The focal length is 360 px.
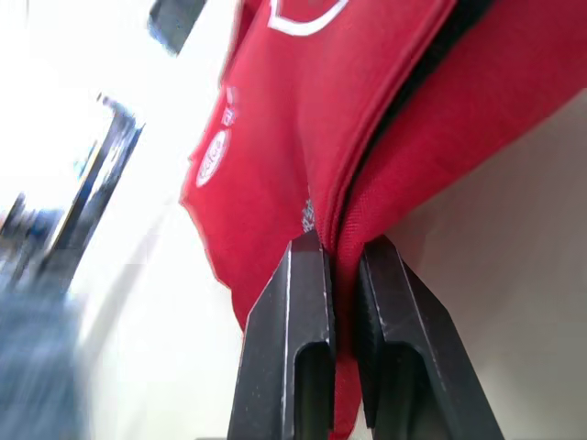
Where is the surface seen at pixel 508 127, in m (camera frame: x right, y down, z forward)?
(0.039, -0.016, 0.066)

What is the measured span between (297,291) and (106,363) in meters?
0.350

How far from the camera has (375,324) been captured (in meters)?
0.061

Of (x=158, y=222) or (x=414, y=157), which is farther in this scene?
(x=158, y=222)

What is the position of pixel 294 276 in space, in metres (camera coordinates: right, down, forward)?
(0.000, 0.011, 0.066)

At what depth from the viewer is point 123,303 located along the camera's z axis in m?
0.361

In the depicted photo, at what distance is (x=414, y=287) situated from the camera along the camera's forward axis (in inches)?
2.57

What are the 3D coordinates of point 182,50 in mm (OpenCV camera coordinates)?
(-190, -279, 596)

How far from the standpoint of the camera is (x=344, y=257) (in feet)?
0.235

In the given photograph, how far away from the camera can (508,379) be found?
8.7 centimetres

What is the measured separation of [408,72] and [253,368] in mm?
58

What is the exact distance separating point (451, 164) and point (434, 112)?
0.035 feet

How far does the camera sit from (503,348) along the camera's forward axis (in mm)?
89

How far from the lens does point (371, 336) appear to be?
0.062m

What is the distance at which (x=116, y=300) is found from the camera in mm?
379

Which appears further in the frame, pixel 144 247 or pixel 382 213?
pixel 144 247

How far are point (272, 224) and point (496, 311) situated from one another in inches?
2.98

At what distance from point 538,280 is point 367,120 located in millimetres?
63

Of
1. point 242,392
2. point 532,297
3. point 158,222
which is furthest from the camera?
point 158,222

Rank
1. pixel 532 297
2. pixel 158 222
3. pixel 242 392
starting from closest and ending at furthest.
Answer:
pixel 242 392 < pixel 532 297 < pixel 158 222

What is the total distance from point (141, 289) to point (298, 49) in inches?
11.16

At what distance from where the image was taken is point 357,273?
2.80 inches

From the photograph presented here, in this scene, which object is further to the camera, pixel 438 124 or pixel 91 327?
pixel 91 327
